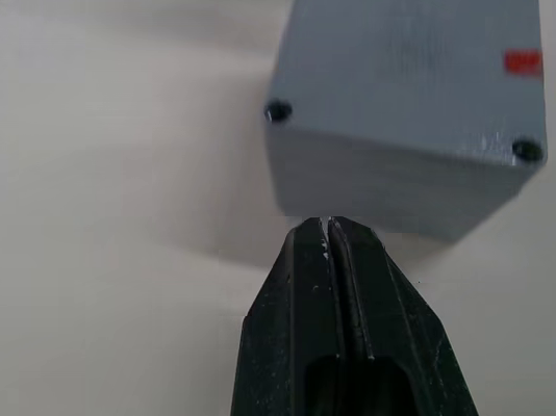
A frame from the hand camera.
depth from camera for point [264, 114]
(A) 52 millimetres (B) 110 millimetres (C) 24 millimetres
(B)
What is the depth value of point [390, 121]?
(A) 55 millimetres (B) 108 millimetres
(B)
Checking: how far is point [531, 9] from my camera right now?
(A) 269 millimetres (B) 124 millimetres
(B)
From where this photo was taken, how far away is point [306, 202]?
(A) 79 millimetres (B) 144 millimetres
(B)
